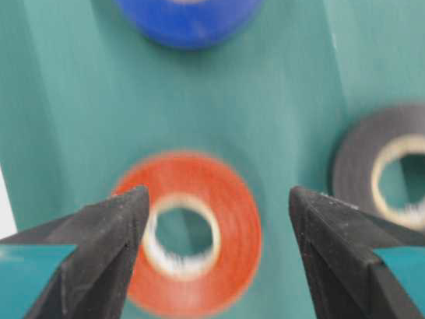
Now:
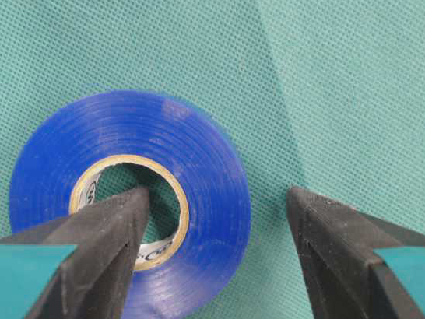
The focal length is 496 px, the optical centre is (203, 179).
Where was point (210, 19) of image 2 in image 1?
out of view
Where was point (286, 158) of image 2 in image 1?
out of view
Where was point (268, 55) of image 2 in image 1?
out of view
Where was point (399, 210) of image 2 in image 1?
out of view
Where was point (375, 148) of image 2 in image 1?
out of view
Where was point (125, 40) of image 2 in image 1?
out of view
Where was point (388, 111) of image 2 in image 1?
out of view
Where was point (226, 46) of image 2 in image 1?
out of view
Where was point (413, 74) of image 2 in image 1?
out of view
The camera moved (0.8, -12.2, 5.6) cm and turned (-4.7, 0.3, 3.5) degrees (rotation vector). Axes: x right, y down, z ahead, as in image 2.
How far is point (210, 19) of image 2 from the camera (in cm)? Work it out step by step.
Same point in image 1: out of view, so can't triangulate
Depth ≈ 15.4 cm
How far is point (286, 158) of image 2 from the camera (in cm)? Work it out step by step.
Same point in image 1: out of view, so can't triangulate
Depth ≈ 16.1 cm
